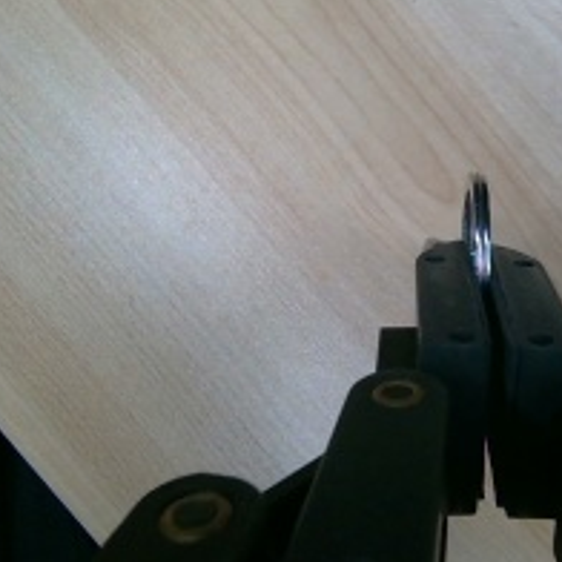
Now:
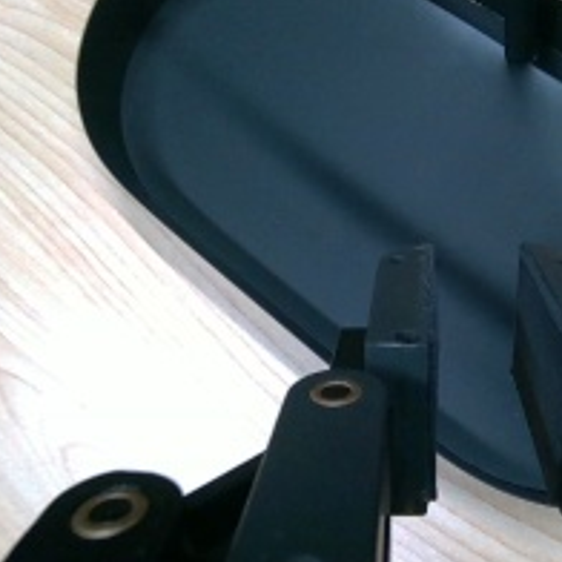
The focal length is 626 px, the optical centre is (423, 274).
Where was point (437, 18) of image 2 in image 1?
out of view
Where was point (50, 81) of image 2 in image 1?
out of view
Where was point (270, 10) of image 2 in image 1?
out of view
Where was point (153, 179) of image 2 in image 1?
out of view
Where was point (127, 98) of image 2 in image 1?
out of view
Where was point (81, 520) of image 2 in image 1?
on the gripper
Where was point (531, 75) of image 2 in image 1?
out of view
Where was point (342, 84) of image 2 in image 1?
out of view
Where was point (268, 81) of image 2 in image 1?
out of view
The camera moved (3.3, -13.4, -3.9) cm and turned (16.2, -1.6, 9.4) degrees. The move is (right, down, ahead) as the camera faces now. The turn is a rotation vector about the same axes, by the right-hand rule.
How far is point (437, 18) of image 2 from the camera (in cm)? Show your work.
Same point in image 1: out of view, so can't triangulate
Estimated depth: about 26.2 cm
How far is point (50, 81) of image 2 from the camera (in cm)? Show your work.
Same point in image 1: out of view, so can't triangulate
Estimated depth: about 28.2 cm
